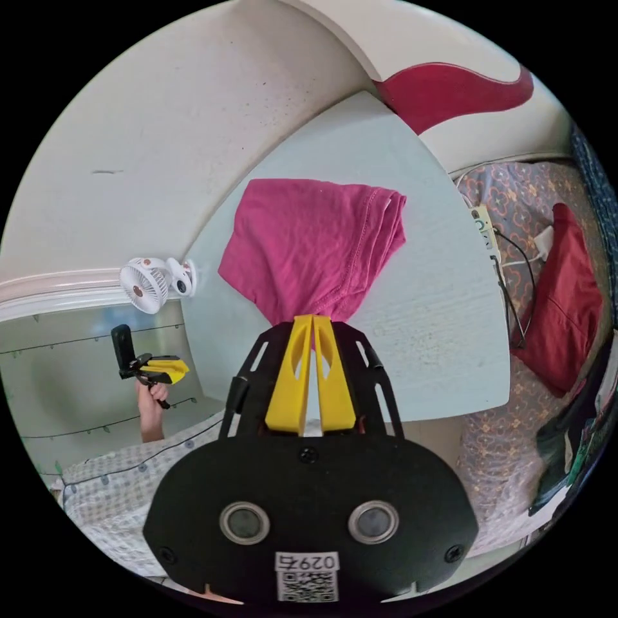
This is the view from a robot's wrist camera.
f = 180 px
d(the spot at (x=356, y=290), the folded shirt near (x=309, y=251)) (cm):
10.6
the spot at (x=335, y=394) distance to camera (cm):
6.9
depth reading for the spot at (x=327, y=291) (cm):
27.1
